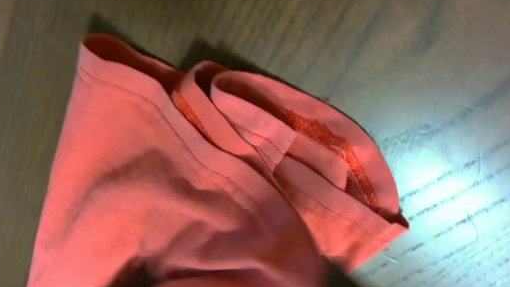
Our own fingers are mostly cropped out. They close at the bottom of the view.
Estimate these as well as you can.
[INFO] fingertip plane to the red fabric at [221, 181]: 7.3 cm
